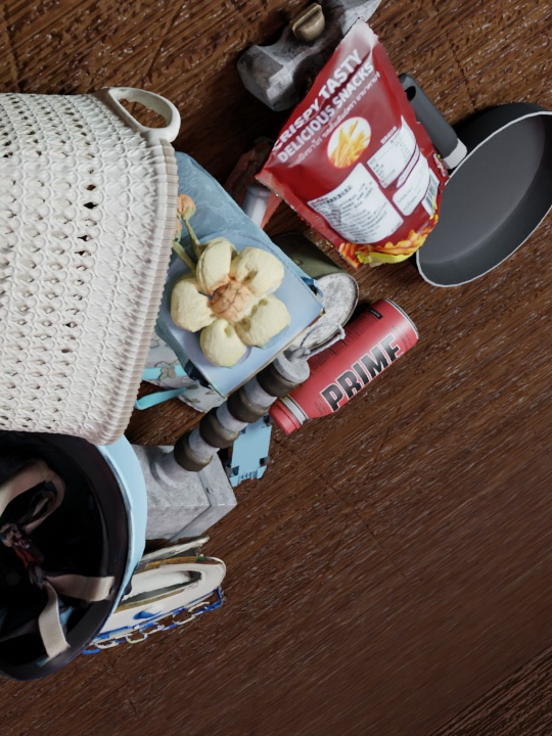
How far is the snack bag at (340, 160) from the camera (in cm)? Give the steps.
Endpoints: (301, 99), (437, 223)
Real size ~ 15.0 cm
Size in the image = sqrt((437 - 301)**2 + (223 - 99)**2) = 184 px
Focal length ~ 940 px
Distance from the camera = focal length * real size / size in the image = 940 * 15.0 / 184 = 76.6 cm
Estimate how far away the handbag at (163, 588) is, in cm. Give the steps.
Endpoints: (82, 652), (223, 596)
Real size ~ 16.9 cm
Size in the image = sqrt((223 - 82)**2 + (652 - 596)**2) = 152 px
Distance from the camera = focal length * real size / size in the image = 940 * 16.9 / 152 = 104.5 cm
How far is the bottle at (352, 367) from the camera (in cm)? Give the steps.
Endpoints: (275, 423), (405, 312)
Real size ~ 18.4 cm
Size in the image = sqrt((405 - 275)**2 + (423 - 312)**2) = 171 px
Distance from the camera = focal length * real size / size in the image = 940 * 18.4 / 171 = 101.1 cm
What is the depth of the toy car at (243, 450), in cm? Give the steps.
Endpoints: (267, 414), (232, 485)
Real size ~ 9.1 cm
Size in the image = sqrt((267 - 232)**2 + (485 - 414)**2) = 79 px
Distance from the camera = focal length * real size / size in the image = 940 * 9.1 / 79 = 108.3 cm
